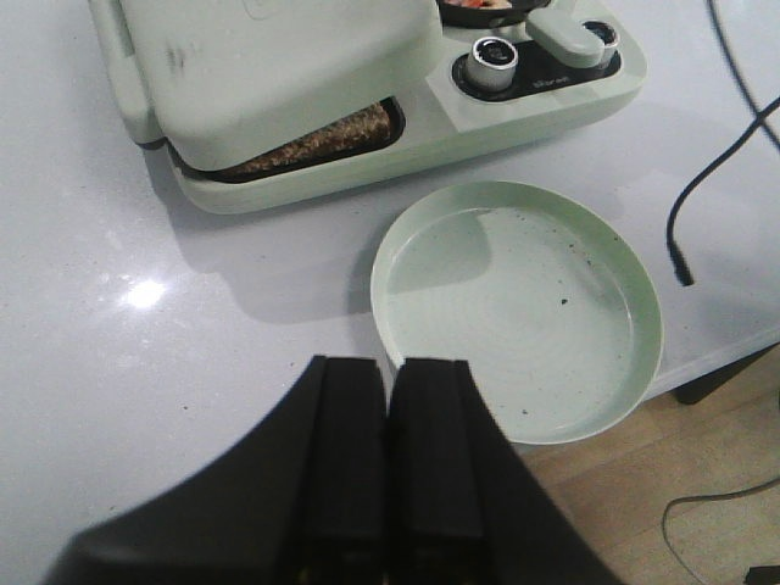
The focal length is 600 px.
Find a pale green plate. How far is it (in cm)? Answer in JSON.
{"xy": [502, 277], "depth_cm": 39.5}
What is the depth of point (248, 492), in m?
0.072
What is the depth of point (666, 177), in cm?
46.4
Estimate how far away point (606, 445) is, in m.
1.143
